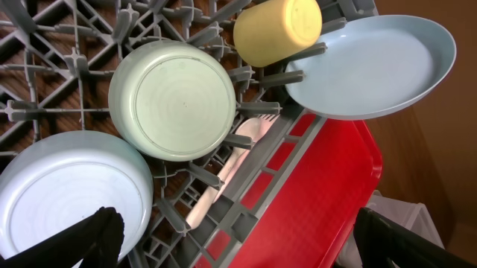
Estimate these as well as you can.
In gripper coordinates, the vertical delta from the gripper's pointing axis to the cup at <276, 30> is 59 millimeters up.
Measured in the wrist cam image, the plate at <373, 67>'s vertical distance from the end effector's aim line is 15 millimeters up.
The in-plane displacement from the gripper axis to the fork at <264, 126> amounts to 34 millimeters right and 62 millimeters down.
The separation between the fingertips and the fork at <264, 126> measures 239 millimeters.
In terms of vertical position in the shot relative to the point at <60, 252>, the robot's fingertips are further up.
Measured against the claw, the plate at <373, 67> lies right.
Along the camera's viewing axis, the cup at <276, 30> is 249 millimeters out.
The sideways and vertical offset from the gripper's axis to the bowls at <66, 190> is 119 millimeters left and 36 millimeters down.
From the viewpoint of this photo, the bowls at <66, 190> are 167 millimeters away.
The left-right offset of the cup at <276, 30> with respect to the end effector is 40 millimeters right.
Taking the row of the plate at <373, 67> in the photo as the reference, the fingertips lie below it.
